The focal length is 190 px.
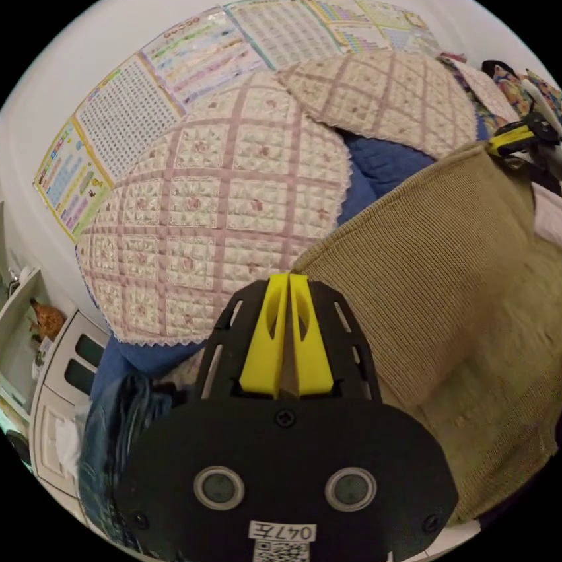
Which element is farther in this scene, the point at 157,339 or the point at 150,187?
the point at 157,339

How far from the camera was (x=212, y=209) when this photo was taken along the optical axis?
78.2 centimetres

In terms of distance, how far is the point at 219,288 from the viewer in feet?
2.837

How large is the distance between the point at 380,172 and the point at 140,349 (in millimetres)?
1737

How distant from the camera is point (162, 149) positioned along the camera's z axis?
0.703m

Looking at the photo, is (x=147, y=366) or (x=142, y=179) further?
(x=147, y=366)

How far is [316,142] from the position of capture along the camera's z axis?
77.1 cm

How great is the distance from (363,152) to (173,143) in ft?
3.373

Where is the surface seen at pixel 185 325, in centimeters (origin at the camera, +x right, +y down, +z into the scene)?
(-50.1, 23.2, 89.8)

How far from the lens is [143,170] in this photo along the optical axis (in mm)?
726

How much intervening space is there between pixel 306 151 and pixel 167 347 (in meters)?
1.257

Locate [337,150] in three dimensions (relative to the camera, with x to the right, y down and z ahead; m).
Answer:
(0.288, -0.679, 0.806)

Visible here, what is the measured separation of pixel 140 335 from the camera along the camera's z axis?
2.900 ft

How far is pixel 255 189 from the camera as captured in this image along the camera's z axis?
77.5 cm

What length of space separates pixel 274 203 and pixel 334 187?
0.994 feet

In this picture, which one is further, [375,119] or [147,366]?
[147,366]

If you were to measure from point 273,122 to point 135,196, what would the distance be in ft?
2.648

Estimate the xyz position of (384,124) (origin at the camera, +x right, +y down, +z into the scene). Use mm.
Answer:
(584, -894, 731)

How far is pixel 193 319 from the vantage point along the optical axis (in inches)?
35.25

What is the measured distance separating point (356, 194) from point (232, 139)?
67.9cm

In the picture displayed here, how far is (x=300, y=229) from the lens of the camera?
32.52 inches
